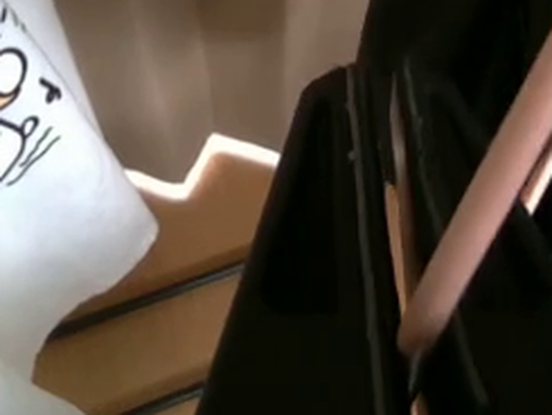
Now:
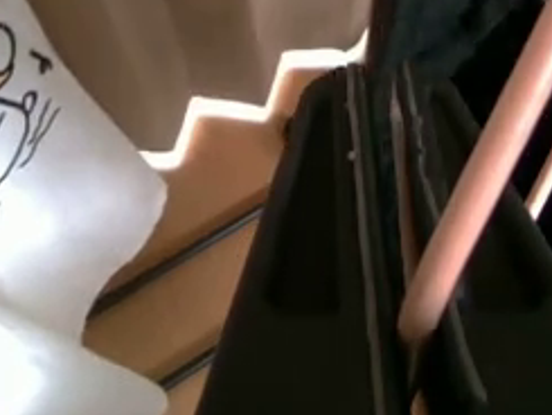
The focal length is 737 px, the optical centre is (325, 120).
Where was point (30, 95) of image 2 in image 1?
[31, 120]
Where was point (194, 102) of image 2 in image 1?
[213, 139]
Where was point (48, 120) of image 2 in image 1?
[45, 146]
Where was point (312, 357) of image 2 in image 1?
on the gripper
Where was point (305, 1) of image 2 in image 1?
[339, 63]
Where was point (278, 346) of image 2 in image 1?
on the gripper
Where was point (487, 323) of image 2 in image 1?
on the gripper
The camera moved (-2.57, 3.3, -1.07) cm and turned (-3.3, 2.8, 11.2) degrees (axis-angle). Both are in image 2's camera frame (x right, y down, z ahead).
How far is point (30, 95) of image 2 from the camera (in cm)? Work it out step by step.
Same point in image 1: (31, 120)
Lens distortion: small
With the camera's turn undone = (31, 120) rotated by (3.3, -2.8, -11.2) degrees = (-10, 139)
Parallax in y = 139 - 95 = 44 px
Pixels from centre = 139 - 120 = 19 px
Depth = (focal length * move down - pixels from centre * move ahead) / parallax = (737 * 3.3 - 19 * (-1.07)) / 44 = (2432.1 - (-20.33)) / 44 = 2452.43 / 44 = 55.7 cm
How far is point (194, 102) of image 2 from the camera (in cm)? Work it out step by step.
Same point in image 1: (213, 139)
Lens distortion: small
With the camera's turn undone = (213, 139) rotated by (3.3, -2.8, -11.2) degrees = (178, 122)
Parallax in y = 122 - 102 = 20 px
Pixels from centre = 122 - 120 = 2 px
Depth = (focal length * move down - pixels from centre * move ahead) / parallax = (737 * 3.3 - 2 * (-1.07)) / 20 = (2432.1 - (-2.14)) / 20 = 2434.24 / 20 = 121.7 cm
